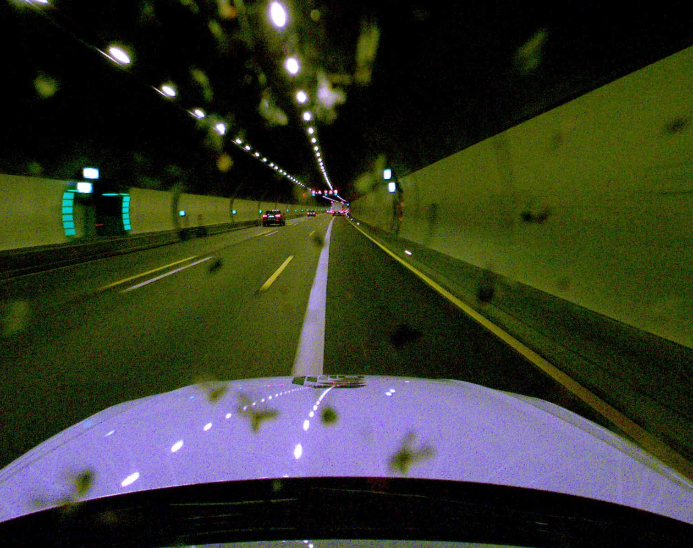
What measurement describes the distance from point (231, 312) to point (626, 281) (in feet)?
17.0

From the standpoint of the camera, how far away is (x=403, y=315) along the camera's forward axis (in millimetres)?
6544

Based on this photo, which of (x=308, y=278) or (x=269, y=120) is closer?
(x=308, y=278)

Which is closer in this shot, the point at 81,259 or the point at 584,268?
the point at 584,268

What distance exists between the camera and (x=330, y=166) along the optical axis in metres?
56.3

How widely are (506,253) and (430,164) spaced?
7337 mm

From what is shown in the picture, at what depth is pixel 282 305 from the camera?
698 centimetres

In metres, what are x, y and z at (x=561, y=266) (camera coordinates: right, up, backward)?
(3.36, 0.15, -7.24)

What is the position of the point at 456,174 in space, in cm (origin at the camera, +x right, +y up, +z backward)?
(323, 292, -1309)

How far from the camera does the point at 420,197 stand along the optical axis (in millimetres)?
18766

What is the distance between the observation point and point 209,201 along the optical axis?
44990 millimetres

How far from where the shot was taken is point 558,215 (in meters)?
7.54

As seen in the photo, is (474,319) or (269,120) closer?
(474,319)

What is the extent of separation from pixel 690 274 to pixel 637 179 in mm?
1391

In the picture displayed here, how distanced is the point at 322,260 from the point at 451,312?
6930 mm

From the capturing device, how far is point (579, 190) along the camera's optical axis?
22.6 feet

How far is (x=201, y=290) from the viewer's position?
787 cm

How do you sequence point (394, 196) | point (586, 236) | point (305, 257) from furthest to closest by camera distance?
point (394, 196) > point (305, 257) > point (586, 236)

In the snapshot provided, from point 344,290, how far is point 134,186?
2421cm

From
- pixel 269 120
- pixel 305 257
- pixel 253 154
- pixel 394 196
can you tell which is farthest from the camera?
pixel 253 154

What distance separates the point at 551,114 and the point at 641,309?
3.44m

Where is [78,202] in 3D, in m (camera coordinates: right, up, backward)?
(-15.02, 3.89, -23.73)

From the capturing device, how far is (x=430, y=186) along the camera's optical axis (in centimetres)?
1666
